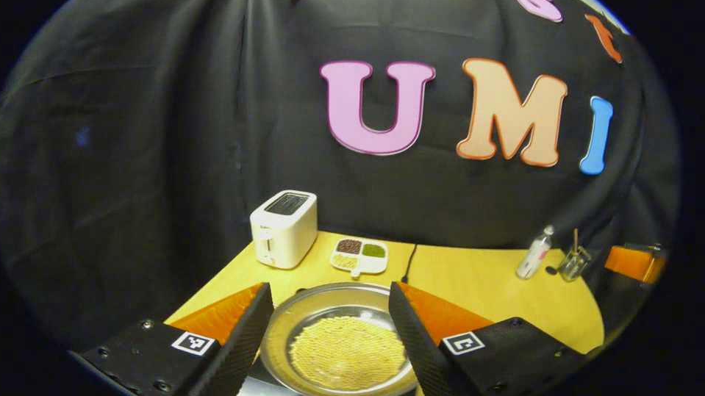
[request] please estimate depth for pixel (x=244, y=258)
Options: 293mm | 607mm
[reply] 607mm
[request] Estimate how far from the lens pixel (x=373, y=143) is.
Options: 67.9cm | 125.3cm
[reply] 67.9cm
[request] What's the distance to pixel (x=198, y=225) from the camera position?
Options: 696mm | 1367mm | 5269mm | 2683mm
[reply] 696mm
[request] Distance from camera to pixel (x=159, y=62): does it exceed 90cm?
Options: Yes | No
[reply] No
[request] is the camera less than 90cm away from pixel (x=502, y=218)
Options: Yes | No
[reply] Yes
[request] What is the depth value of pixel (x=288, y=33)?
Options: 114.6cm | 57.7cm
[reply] 57.7cm
